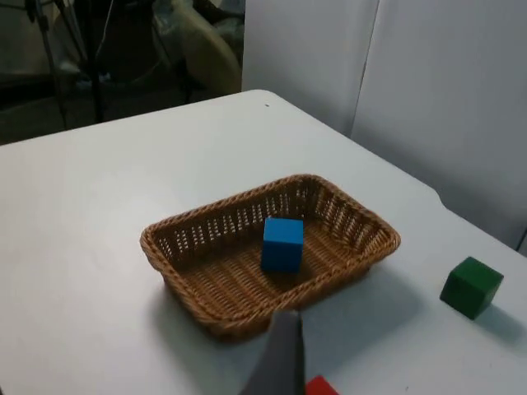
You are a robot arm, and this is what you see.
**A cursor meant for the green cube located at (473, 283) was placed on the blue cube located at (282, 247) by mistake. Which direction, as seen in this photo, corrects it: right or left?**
right

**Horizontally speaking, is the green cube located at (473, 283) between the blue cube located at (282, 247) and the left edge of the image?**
no

